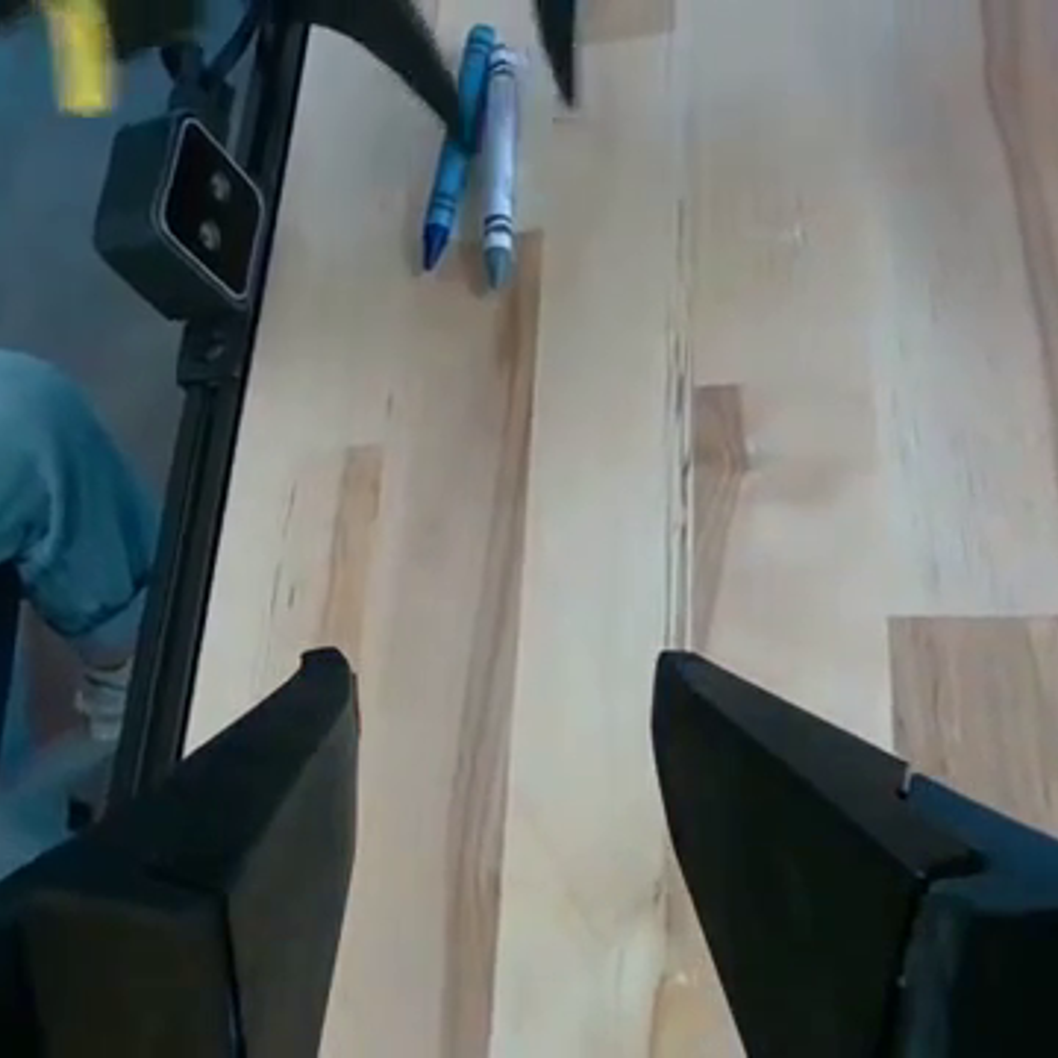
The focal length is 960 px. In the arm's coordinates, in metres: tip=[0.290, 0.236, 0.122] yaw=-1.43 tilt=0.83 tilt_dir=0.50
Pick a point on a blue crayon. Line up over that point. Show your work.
Blue crayon: pixel (454, 160)
Spot straight below the gripper: (678, 813)
Offset right in the picture ≈ -0.048 m
Offset up in the picture ≈ 0.200 m
Picture right, in the arm's axes = (cos(yaw), sin(yaw)) = (cos(-1.43), sin(-1.43)) = (0.140, -0.990)
Picture up, in the arm's axes = (-sin(yaw), cos(yaw)) = (0.990, 0.140)
Move = offset right * picture right + offset up * picture up = -0.048 * (0.140, -0.990) + 0.200 * (0.990, 0.140) = (0.191, 0.076) m
Target = tip + move = (0.290, 0.236) + (0.191, 0.076) = (0.481, 0.312) m
Distance to move = sqrt(0.191^2 + 0.076^2) = 0.206 m
Lined up before moving (within 0.02 m)? 0.206 >= 0.02, so no
